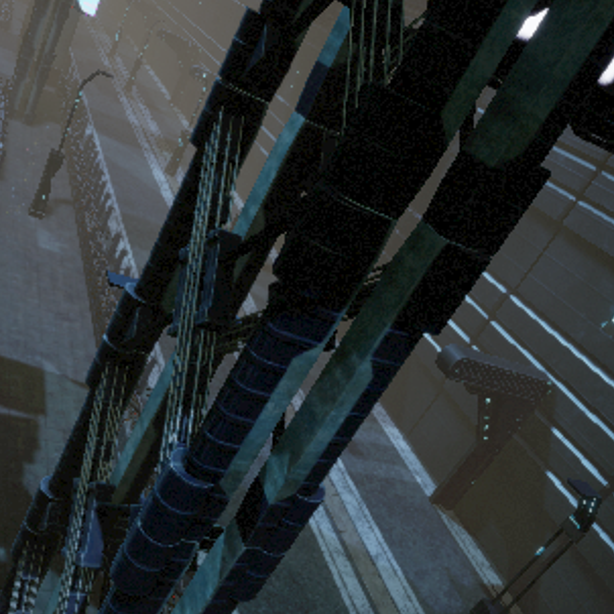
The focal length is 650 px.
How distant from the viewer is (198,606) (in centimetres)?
571

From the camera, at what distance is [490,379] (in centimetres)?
1722

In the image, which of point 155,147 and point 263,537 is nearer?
point 263,537

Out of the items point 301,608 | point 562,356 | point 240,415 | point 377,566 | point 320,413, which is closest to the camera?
point 240,415

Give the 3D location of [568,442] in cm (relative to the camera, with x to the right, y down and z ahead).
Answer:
(656, 349, 1764)

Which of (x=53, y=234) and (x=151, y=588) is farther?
(x=53, y=234)

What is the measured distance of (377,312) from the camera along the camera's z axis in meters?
4.71

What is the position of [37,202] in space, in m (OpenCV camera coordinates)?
(-9.73, -3.75, 22.32)

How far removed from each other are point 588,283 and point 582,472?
501 centimetres

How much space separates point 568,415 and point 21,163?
22.4m

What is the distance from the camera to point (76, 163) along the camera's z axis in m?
27.0

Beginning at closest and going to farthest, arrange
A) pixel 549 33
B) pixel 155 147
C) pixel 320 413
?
pixel 549 33, pixel 320 413, pixel 155 147

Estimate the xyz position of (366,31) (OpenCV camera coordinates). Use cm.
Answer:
(35, -175, 424)

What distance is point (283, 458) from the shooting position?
5198 mm

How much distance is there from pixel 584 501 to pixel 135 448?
782 centimetres

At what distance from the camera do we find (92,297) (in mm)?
19416

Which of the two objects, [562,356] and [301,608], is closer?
[301,608]

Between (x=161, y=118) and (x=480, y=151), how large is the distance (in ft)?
148

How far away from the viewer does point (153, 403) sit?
773 cm

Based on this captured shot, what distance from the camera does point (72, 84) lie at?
3864cm

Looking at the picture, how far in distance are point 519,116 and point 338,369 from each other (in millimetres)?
2070

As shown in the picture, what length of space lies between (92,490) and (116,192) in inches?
963

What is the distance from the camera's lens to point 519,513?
60.3ft
